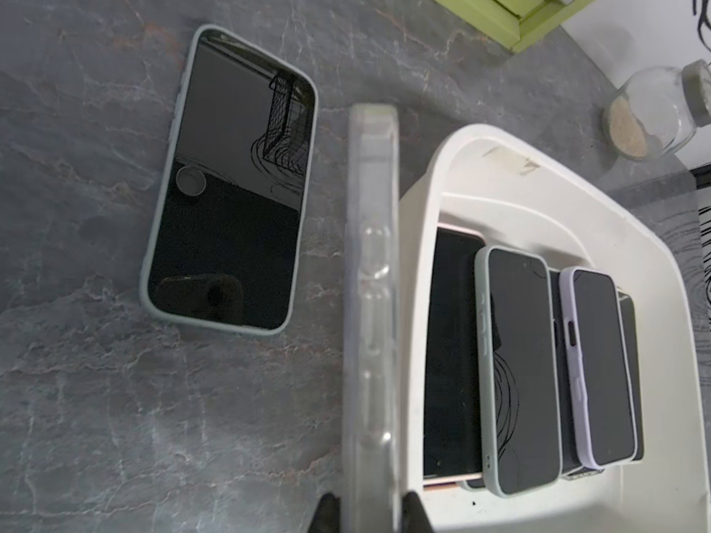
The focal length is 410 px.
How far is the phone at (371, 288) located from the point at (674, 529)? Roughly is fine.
438 millimetres

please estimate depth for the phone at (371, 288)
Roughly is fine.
79 millimetres

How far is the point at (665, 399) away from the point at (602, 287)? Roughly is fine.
142 millimetres

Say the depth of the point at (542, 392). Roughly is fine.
275 millimetres

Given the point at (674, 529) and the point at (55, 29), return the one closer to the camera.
The point at (55, 29)

